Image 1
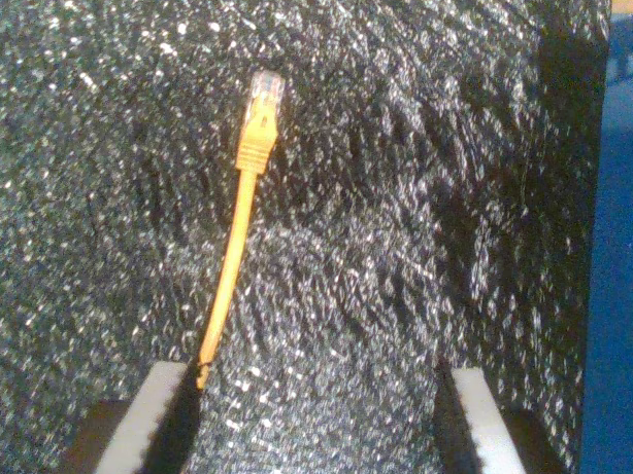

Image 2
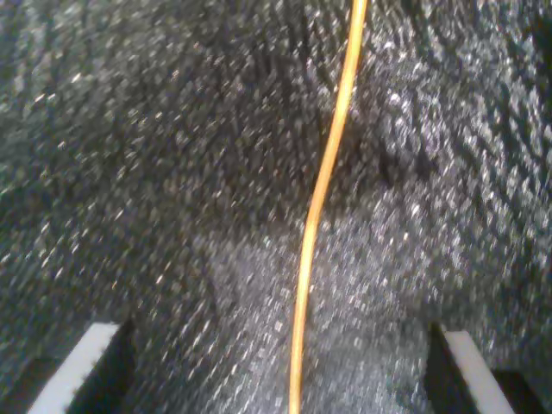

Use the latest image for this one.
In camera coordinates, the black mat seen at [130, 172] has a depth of 0.27m.
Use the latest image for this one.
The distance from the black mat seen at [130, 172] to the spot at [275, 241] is 0.08m.
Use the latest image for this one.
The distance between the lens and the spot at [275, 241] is 0.28m.
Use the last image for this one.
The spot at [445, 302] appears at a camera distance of 0.28m.
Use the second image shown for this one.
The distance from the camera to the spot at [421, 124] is 0.26m.
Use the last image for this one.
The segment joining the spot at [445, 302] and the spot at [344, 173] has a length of 0.09m.
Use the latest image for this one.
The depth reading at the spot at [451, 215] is 0.27m.
